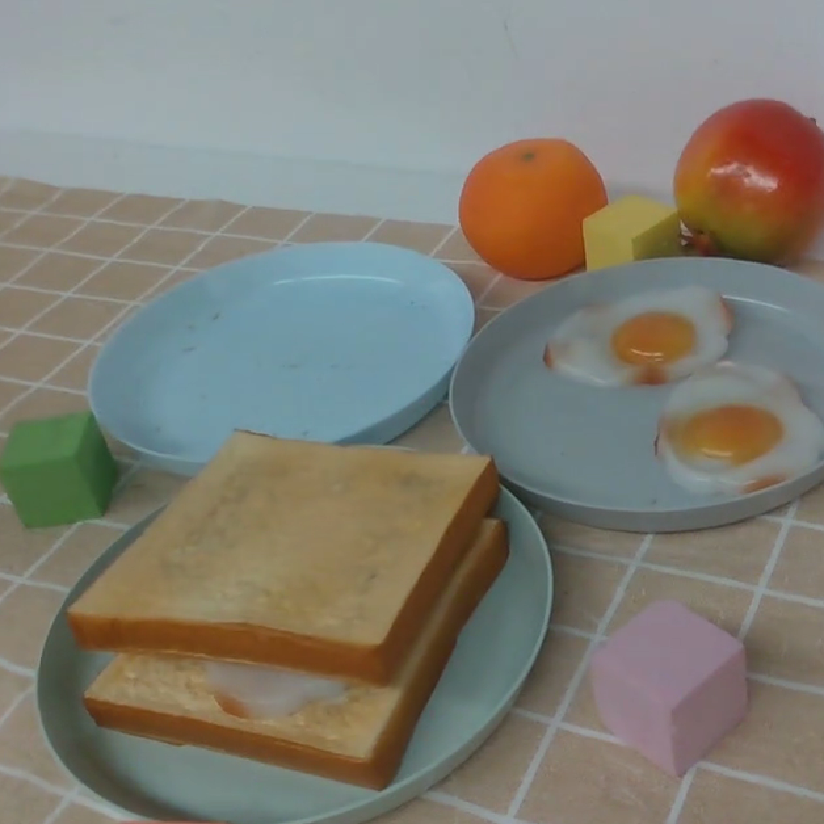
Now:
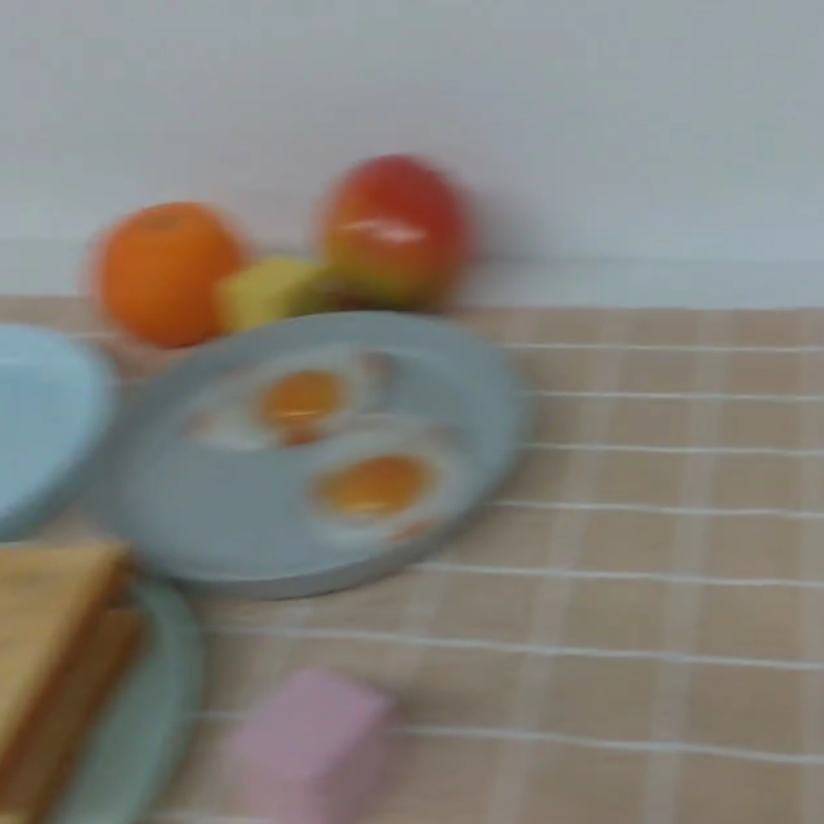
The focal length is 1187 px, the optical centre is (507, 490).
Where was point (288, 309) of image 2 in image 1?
[646, 250]
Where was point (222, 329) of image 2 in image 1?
[584, 265]
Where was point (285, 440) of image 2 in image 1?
[636, 378]
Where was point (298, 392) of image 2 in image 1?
[650, 333]
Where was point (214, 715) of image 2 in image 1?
[567, 631]
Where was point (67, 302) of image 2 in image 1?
[435, 227]
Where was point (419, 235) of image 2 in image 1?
[782, 185]
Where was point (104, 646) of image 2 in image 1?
[475, 552]
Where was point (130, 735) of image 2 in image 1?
[491, 637]
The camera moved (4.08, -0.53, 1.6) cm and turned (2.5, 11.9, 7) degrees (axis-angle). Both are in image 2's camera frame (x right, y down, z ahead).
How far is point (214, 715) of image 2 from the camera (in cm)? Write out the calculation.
Match in image 1: (567, 631)
Lens distortion: small
With the camera's turn undone = (567, 631) rotated by (-2.5, -11.9, -7) degrees = (339, 692)
Disparity in x = 339 - 214 = 125 px
Pixels from centre = 339 - 507 = -168 px
Depth = (focal length * move right - pixels from centre * move ahead) / disparity = (1187 * 4.08 - (-168) * 1.6) / 125 = (4842.96 - (-268.8)) / 125 = 5111.76 / 125 = 40.9 cm
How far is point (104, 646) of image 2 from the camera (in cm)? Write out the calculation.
Match in image 1: (475, 552)
Lens distortion: small
With the camera's turn undone = (475, 552) rotated by (-2.5, -11.9, -7) degrees = (235, 625)
Disparity in x = 235 - 104 = 131 px
Pixels from centre = 235 - 507 = -272 px
Depth = (focal length * move right - pixels from centre * move ahead) / disparity = (1187 * 4.08 - (-272) * 1.6) / 131 = (4842.96 - (-435.2)) / 131 = 5278.16 / 131 = 40.3 cm
